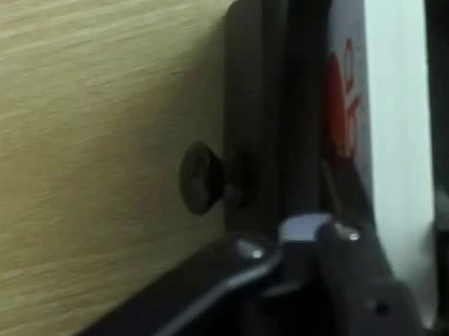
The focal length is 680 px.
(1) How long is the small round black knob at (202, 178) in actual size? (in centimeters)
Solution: Probably 2.3 cm.
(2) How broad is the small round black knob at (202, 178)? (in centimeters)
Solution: Around 1.5 cm across.
